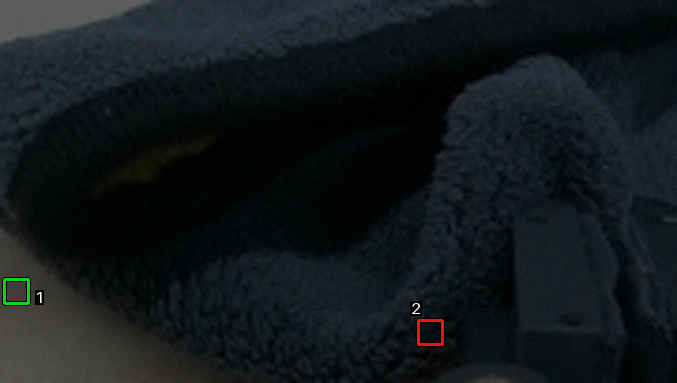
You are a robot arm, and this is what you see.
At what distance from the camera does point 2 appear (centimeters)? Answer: That's 9.5 centimetres.
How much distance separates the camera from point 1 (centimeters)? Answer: It's 13.3 centimetres away.
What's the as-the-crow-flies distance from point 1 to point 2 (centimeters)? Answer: Best guess: 6.9 centimetres.
